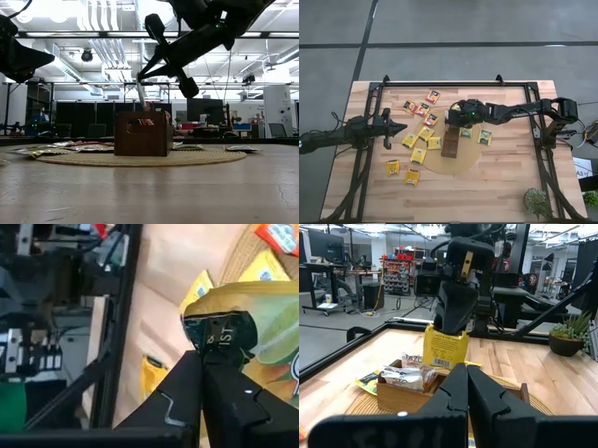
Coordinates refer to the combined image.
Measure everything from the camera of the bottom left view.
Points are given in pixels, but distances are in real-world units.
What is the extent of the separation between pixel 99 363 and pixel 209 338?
1.527ft

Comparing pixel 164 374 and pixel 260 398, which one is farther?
pixel 164 374

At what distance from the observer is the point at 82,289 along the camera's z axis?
1.583ft

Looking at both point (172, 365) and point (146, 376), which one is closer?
point (172, 365)

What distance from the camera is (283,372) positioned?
0.378ft

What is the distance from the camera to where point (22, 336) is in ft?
1.040

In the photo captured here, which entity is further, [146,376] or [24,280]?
[146,376]

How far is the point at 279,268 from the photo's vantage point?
0.243 m

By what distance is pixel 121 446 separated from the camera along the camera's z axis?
36 millimetres

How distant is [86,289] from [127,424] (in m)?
0.443

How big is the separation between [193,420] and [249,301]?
0.176 feet

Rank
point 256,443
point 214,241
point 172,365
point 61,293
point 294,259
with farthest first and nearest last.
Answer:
point 61,293, point 172,365, point 214,241, point 294,259, point 256,443

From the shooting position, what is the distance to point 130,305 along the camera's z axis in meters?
0.523

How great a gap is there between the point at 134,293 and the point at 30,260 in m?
0.234

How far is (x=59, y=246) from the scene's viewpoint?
0.462 metres

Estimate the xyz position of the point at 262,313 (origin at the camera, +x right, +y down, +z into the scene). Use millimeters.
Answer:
(39, -8, 102)

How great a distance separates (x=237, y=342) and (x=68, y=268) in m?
0.403

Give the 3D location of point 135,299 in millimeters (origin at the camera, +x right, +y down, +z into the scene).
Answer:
(-22, -62, 507)

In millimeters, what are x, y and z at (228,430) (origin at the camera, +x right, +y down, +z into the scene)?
(19, 22, 71)

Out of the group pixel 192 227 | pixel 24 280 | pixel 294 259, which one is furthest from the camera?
pixel 192 227

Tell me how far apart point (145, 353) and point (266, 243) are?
0.888 feet

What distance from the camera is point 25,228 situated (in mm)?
296

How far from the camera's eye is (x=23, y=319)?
0.305m
